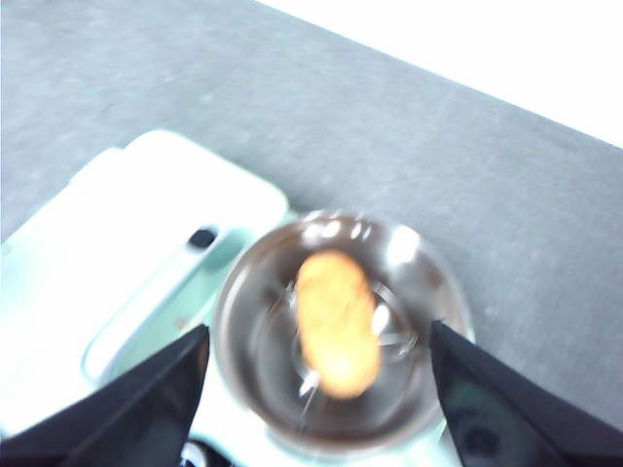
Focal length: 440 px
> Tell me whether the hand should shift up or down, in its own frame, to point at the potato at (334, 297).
down
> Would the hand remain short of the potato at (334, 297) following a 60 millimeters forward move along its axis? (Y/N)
Y
